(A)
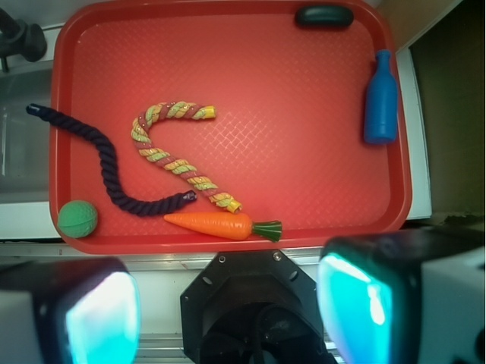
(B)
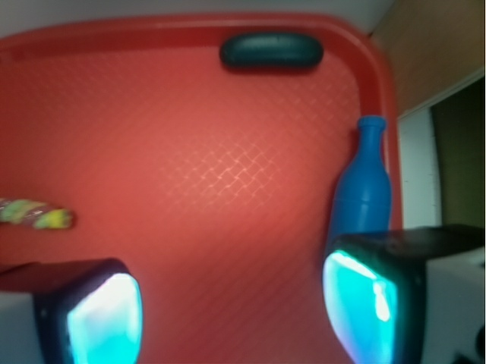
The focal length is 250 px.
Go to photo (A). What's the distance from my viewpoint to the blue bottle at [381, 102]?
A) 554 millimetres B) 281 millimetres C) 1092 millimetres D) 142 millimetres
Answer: B
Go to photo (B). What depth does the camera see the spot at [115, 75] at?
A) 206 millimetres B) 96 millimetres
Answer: A
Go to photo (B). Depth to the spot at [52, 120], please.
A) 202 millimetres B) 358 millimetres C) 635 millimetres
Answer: A
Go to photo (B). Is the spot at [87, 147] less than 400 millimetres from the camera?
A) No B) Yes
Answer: B
